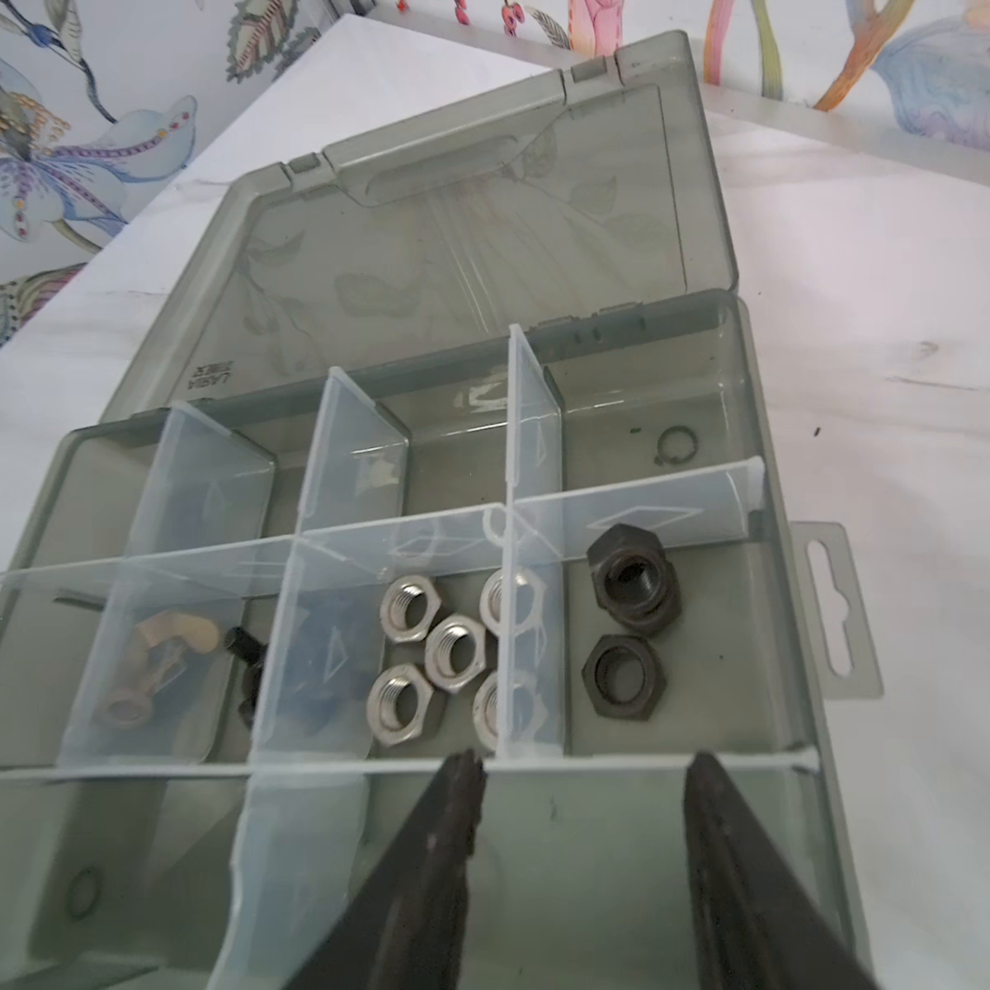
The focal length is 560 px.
- If you read the photo like a line of Hebrew text, does the grey organizer box @ (343, 435) come before or after the middle?
- after
- When the grey organizer box @ (343, 435) is dragged toward the photo's centre, which side of it leads, left or right?
- right
